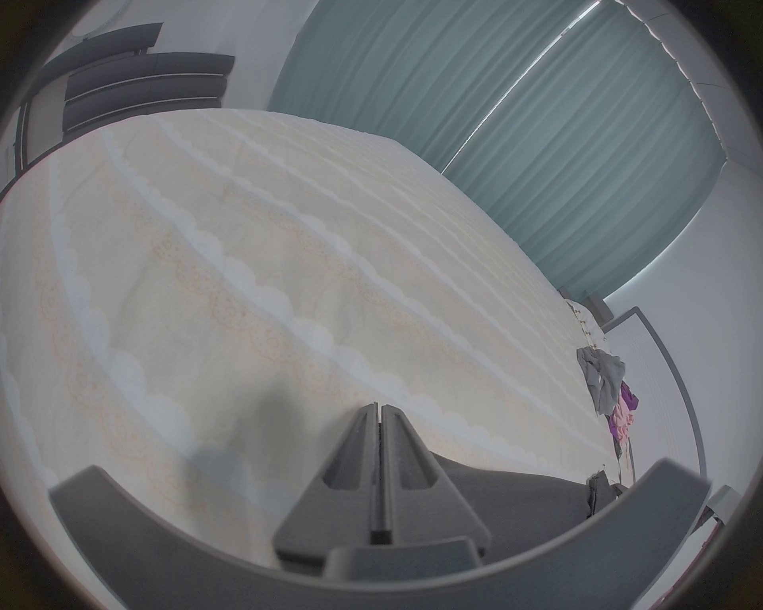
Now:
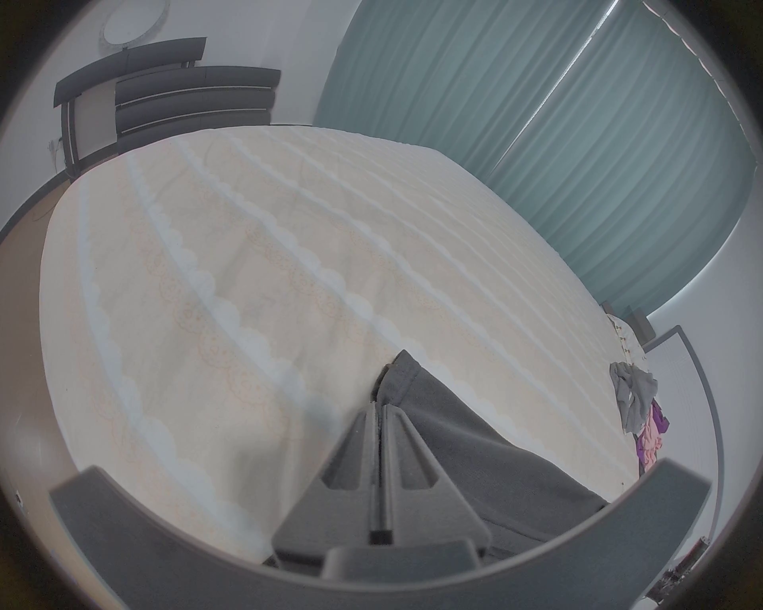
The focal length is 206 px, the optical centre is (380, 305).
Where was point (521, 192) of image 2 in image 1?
[479, 184]
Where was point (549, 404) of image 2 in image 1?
[534, 409]
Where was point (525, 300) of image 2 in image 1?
[498, 297]
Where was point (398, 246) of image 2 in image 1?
[359, 246]
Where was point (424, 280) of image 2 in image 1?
[394, 289]
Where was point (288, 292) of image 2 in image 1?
[209, 330]
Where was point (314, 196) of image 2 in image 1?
[251, 186]
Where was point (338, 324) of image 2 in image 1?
[286, 370]
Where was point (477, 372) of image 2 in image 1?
[465, 395]
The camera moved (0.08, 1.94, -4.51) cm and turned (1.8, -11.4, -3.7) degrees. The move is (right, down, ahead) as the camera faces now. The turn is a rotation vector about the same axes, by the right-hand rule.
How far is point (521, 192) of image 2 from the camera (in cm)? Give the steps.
In image 1: (479, 184)
Lens distortion: too large to triangulate
Estimated depth ≈ 106.6 cm
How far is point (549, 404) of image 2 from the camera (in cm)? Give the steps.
In image 1: (534, 409)
Lens distortion: too large to triangulate
Estimated depth ≈ 19.6 cm
